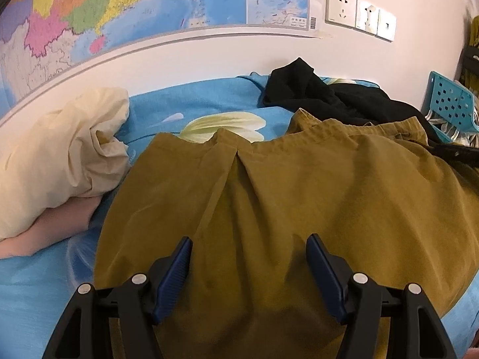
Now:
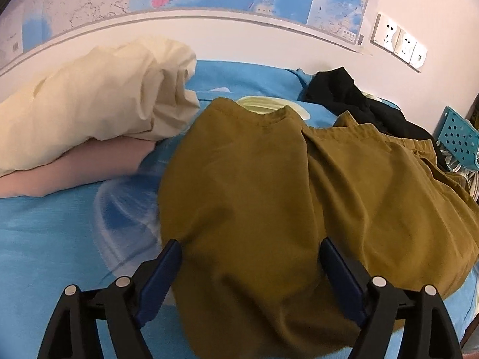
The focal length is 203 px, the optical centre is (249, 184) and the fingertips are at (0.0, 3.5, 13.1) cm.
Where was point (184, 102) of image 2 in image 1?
[109, 157]
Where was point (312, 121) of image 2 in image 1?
[268, 129]
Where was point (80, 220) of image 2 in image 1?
[57, 272]
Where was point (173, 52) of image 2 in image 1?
[103, 102]
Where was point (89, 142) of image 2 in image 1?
[48, 210]
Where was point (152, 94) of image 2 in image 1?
[76, 162]
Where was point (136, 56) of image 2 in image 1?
[65, 124]
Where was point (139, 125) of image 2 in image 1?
[76, 190]
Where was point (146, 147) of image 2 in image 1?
[92, 204]
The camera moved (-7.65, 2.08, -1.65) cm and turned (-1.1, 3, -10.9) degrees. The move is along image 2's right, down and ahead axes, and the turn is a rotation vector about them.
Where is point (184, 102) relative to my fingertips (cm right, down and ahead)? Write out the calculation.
Same point in image 1: (109, 157)
Lens distortion: too large to triangulate
Depth ≈ 17.3 cm
Right of the camera ≈ -6.1 cm
Down from the camera ≈ -7.8 cm
Offset = (right, down, depth) − fingertips = (-6.1, -7.8, 17.3) − (0.0, 3.5, 13.1) = (-6.1, -11.3, 4.2) cm
If I closed now, would that point be between the fingertips? no
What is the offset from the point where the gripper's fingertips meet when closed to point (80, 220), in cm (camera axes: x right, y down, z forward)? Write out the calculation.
Same point in image 1: (57, 272)
Lens distortion: too large to triangulate
Depth ≈ 13.6 cm
Right of the camera ≈ -15.5 cm
Down from the camera ≈ 3.2 cm
Offset = (right, down, depth) − fingertips = (-15.5, 3.2, 13.6) − (0.0, 3.5, 13.1) = (-15.5, -0.3, 0.5) cm
If I closed now, would that point be between the fingertips? no
